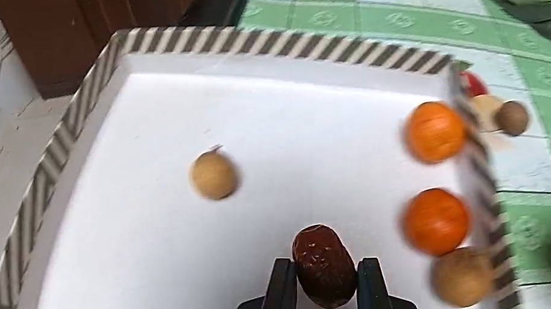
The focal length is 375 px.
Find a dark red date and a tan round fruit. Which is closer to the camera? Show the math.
Dark red date: pixel (323, 264), depth ~ 11.8 cm
Tan round fruit: pixel (463, 276), depth ~ 15.0 cm
Comparison: 11.8 < 15.0
Answer: dark red date
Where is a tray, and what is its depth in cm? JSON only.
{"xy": [275, 44], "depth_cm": 21.8}
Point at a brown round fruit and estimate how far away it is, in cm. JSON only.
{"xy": [513, 117], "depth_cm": 22.1}
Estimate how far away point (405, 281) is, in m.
0.168
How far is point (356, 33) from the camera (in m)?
0.291
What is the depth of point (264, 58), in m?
0.225
